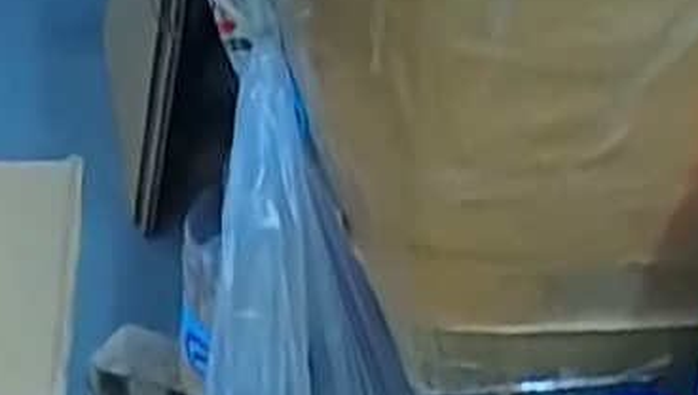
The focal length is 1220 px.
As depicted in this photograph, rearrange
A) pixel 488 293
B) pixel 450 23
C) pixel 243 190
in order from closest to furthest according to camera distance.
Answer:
pixel 450 23 < pixel 488 293 < pixel 243 190

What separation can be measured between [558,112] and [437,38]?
61 mm

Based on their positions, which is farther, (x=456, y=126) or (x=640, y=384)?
(x=640, y=384)

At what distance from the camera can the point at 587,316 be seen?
21.98 inches

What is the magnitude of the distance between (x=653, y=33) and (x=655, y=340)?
0.155 meters

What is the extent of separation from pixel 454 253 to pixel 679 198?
0.106 m

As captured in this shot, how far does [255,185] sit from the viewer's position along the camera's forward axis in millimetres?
657

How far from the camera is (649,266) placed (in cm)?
53.7

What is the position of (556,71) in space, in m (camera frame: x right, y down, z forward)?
(0.087, -0.053, 0.504)

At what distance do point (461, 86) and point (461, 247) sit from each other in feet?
0.275

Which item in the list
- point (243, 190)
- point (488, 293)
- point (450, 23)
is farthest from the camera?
point (243, 190)

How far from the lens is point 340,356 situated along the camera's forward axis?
717 millimetres

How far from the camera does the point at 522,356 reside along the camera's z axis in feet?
1.871

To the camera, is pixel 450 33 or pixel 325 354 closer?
pixel 450 33

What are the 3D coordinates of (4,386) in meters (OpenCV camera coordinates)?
(-0.340, 0.186, 1.222)

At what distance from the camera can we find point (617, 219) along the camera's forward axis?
1.732 feet

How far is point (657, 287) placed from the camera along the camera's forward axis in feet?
1.790

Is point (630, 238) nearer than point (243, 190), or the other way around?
point (630, 238)

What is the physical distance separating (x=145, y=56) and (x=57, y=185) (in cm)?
51.7

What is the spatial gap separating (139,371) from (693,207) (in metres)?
1.040

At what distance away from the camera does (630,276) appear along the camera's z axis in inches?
21.35

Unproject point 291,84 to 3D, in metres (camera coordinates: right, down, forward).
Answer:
(-0.031, -0.061, 0.653)

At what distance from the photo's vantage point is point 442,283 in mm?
567
